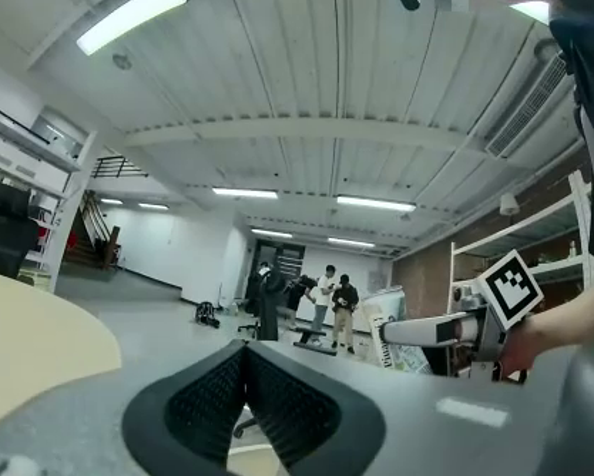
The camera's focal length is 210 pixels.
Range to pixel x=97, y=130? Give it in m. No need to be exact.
Roughly 2.14 m
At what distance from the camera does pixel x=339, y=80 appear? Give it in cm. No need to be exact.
Roughly 177 cm
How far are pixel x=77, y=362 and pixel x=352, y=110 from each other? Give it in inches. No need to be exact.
Roughly 105 in
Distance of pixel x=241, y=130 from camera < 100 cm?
No
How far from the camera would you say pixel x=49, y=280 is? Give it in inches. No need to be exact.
Roughly 58 in
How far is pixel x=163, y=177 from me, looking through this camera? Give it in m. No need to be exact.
Roughly 3.76 m
